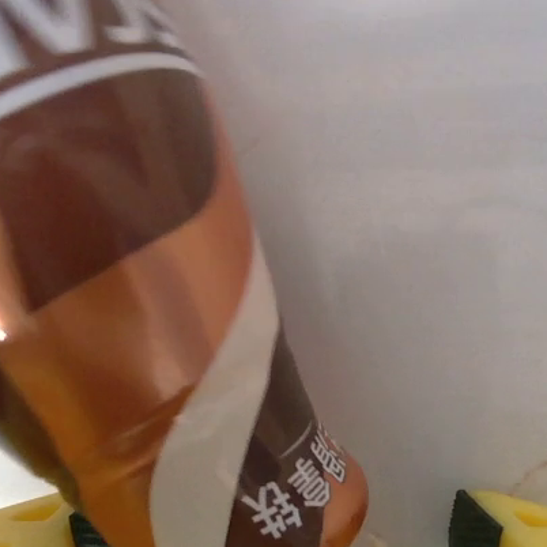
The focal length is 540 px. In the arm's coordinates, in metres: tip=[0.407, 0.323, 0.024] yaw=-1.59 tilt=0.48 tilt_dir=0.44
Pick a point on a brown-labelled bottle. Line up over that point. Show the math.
Brown-labelled bottle: at (119, 271)
Where the gripper would land: (286, 516)
Offset right in the image: about -0.010 m
Offset up in the image: about 0.040 m
Image right, in the arm's axes = (cos(yaw), sin(yaw)) = (cos(-1.59), sin(-1.59)) = (-0.019, -1.000)
Image up, in the arm's axes = (-sin(yaw), cos(yaw)) = (1.000, -0.019)
Move = offset right * image right + offset up * image up = -0.010 * (-0.019, -1.000) + 0.040 * (1.000, -0.019) = (0.040, 0.009) m
New position = tip + move = (0.407, 0.323) + (0.040, 0.009) = (0.447, 0.332) m
Distance to move = sqrt(0.040^2 + 0.009^2) = 0.041 m
Lined up already (within 0.02 m)? 0.041 >= 0.02, so no
